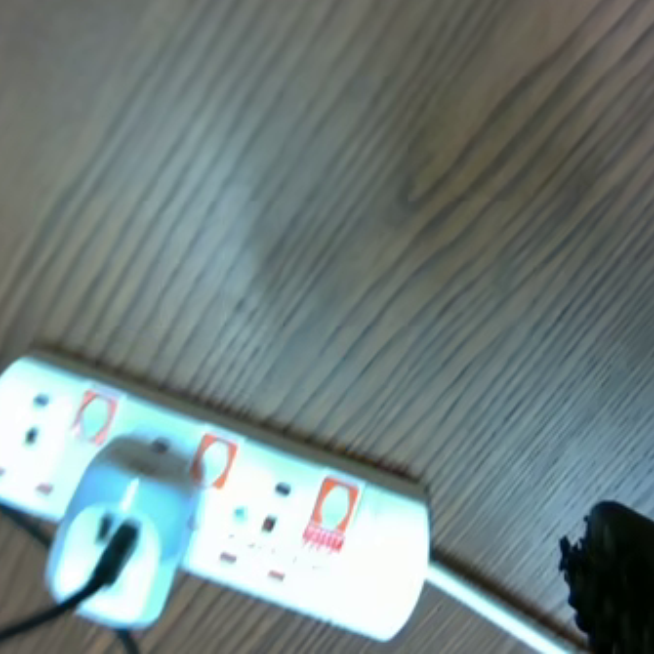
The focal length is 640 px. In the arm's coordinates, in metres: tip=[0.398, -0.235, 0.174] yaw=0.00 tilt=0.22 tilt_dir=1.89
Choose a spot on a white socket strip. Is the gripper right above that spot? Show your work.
White socket strip: pixel (311, 524)
Spot straight below the gripper: (309, 289)
Error right in the image ≈ 0.003 m
Error up in the image ≈ -0.096 m
Image right, in the arm's axes = (cos(yaw), sin(yaw)) = (cos(0.00), sin(0.00)) = (1.000, 0.000)
Image up, in the arm's axes = (-sin(yaw), cos(yaw)) = (0.000, 1.000)
Move = error right × image right + error up × image up = 0.003 × (1.000, 0.000) + (-0.096) × (0.000, 1.000) = (0.003, -0.096) m
New position = tip + move = (0.398, -0.235) + (0.003, -0.096) = (0.401, -0.331) m
Length of the move = √(0.003² + (-0.096)²) = 0.096 m
Lined up (within 0.02 m)? 0.096 ≥ 0.02, so no
